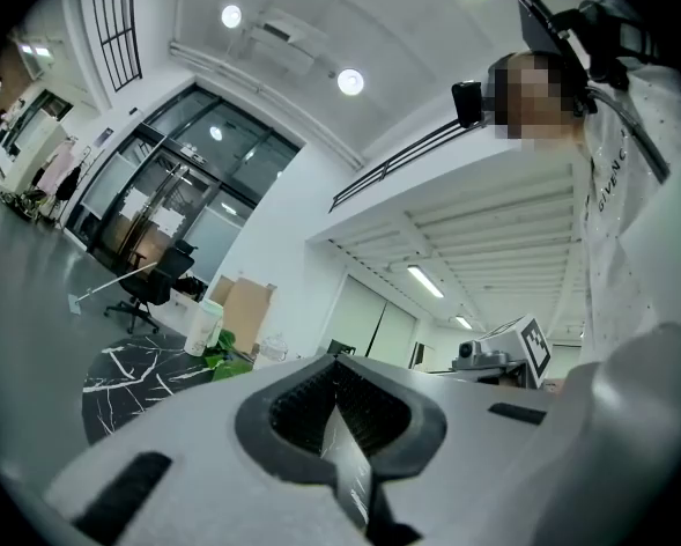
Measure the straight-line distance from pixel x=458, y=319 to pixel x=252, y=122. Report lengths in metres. approximately 7.21 m
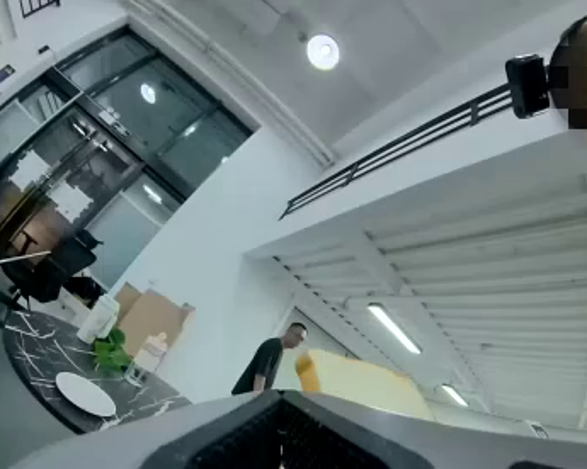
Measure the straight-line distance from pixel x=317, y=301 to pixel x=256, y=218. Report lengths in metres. approximately 1.80 m
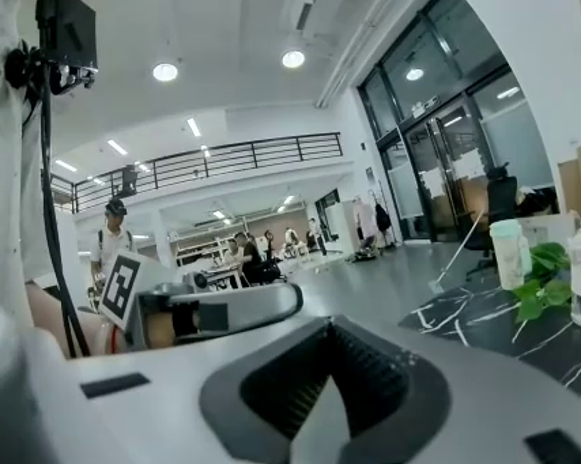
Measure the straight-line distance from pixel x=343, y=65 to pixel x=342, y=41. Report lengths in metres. approximately 0.58 m
